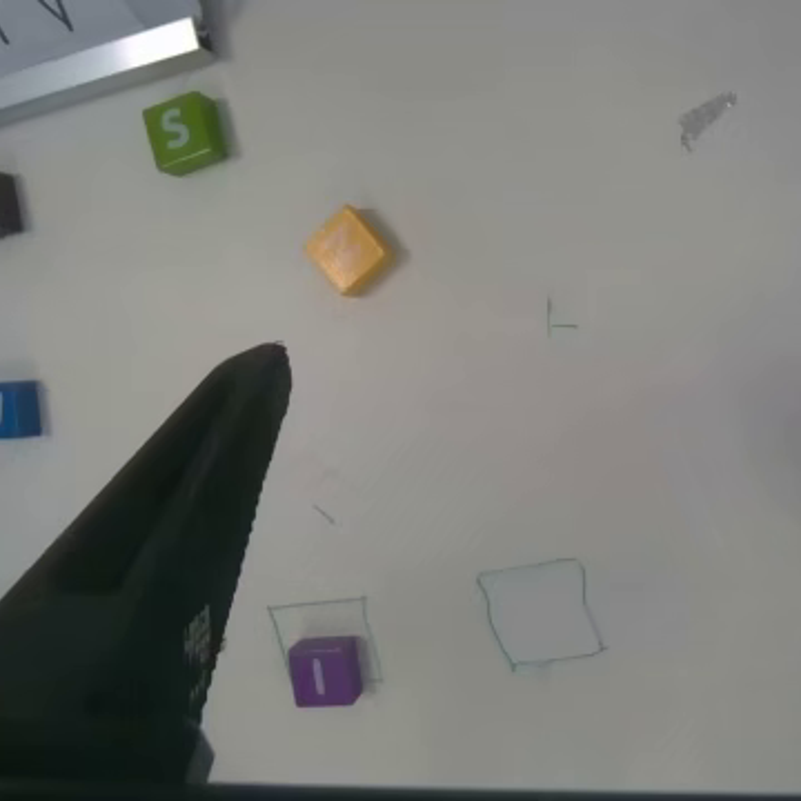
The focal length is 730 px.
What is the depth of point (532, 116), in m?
0.321
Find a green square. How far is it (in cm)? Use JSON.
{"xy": [183, 123], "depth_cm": 33.2}
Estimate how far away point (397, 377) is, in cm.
34.2
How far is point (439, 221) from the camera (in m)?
0.332
